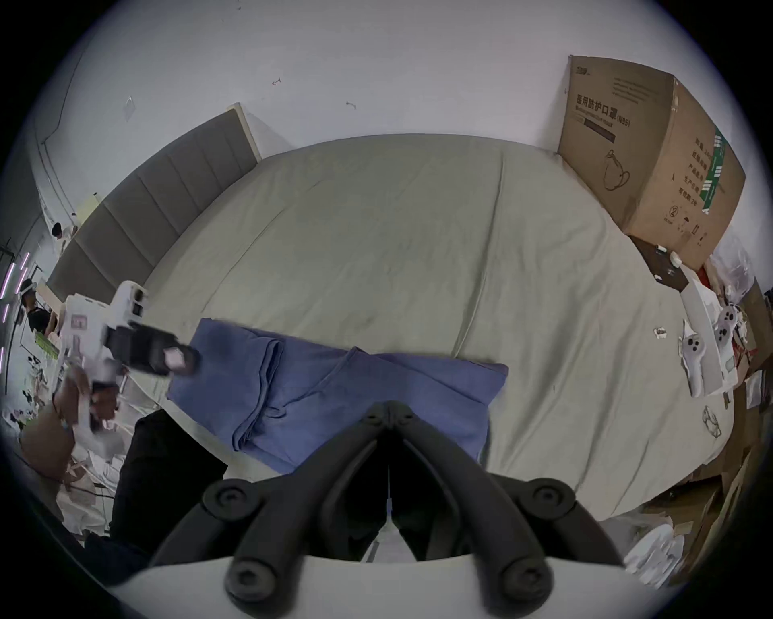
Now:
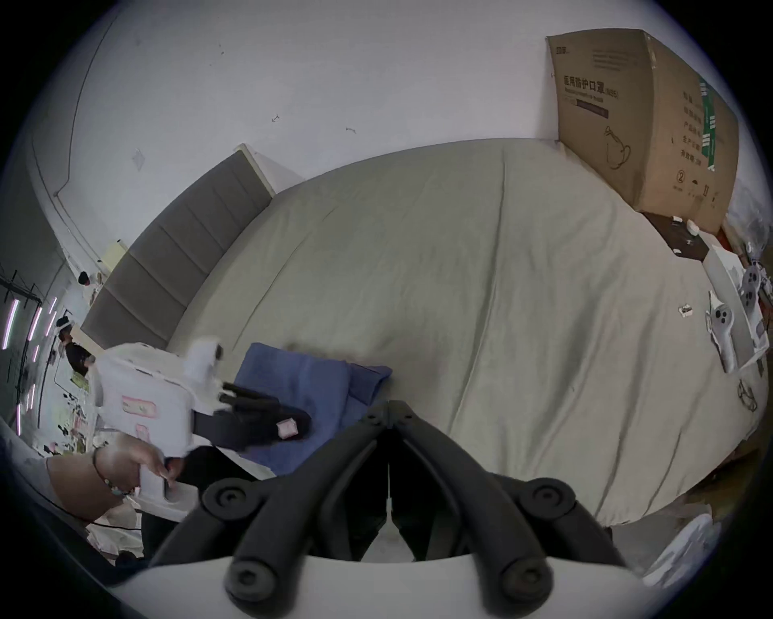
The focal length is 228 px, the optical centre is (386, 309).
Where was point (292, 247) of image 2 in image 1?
[273, 213]
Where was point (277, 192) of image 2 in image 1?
[264, 157]
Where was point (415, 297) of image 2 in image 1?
[401, 279]
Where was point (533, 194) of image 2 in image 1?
[528, 197]
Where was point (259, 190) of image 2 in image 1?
[246, 152]
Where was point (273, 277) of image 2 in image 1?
[249, 242]
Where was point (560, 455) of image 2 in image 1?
[538, 452]
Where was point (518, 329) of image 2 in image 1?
[504, 323]
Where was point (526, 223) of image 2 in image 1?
[519, 224]
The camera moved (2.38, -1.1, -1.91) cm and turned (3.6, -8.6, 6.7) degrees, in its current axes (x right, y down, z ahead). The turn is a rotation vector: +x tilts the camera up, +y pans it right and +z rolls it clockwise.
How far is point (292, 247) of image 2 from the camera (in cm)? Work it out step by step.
In image 1: (273, 213)
Lens distortion: too large to triangulate
Estimated depth ≈ 59.7 cm
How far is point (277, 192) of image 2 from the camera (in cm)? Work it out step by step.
In image 1: (264, 157)
Lens distortion: too large to triangulate
Estimated depth ≈ 115.8 cm
